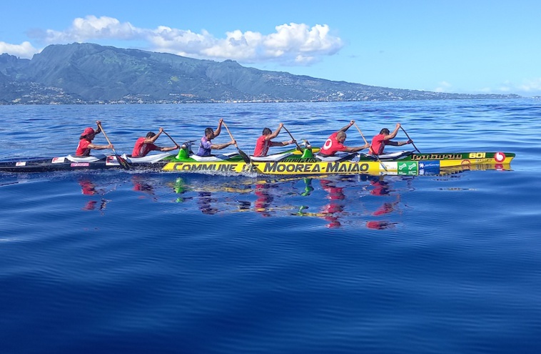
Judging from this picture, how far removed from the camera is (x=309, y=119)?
208 ft

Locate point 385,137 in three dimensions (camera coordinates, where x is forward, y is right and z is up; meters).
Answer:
(19.30, 4.65, 1.59)

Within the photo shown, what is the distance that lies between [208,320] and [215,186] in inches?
414

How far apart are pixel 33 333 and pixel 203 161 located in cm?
1318

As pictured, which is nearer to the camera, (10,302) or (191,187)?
(10,302)

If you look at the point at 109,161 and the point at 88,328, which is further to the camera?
the point at 109,161

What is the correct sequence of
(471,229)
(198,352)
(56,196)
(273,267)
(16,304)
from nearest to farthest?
(198,352)
(16,304)
(273,267)
(471,229)
(56,196)

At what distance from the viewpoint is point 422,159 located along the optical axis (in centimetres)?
1930

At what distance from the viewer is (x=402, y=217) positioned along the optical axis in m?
12.2

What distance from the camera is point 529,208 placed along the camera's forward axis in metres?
12.9

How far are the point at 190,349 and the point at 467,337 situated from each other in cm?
352

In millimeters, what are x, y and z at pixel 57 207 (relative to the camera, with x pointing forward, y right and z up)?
(13680, -6125, -882)

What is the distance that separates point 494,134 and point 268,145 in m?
22.4

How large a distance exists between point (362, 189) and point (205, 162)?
6.60 m

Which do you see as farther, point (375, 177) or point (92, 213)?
point (375, 177)

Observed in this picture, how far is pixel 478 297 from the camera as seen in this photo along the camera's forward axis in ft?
23.6

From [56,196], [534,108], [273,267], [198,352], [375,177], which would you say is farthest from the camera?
[534,108]

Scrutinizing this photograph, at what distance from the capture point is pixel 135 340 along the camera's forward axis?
6066 mm

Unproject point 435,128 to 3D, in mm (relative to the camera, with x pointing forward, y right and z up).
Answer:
(42375, 14714, 4322)

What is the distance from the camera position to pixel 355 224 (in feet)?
37.6

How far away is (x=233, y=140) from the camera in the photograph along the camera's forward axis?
1984 cm

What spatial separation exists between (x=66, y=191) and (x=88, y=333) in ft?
36.2

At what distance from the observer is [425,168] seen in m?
18.8
